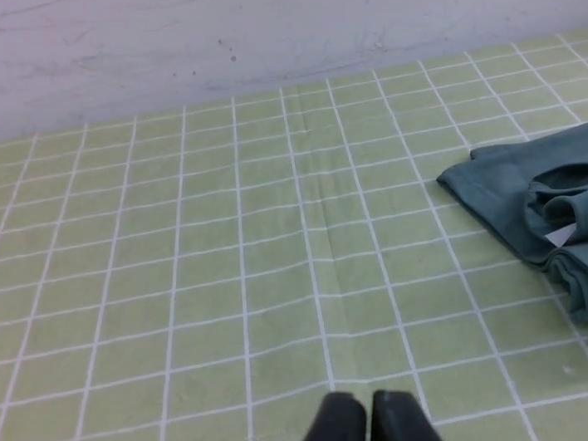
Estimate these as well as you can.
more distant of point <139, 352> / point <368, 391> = point <139, 352>
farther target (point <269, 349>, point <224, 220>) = point <224, 220>
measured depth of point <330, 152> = 63.0 cm
